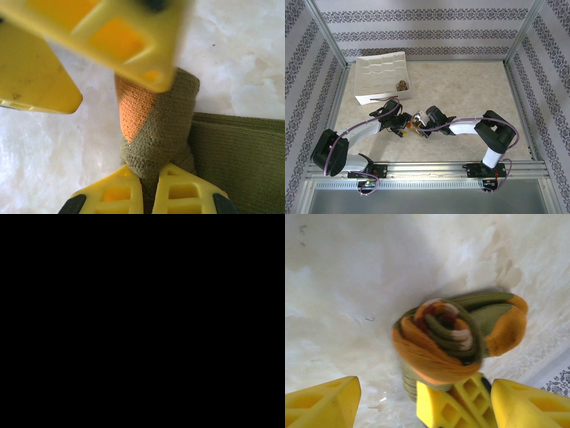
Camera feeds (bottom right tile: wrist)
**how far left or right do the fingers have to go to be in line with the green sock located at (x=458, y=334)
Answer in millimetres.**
Just about 19mm to the right.

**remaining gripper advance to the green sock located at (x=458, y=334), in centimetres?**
Roughly 2.1cm ahead of the tips.

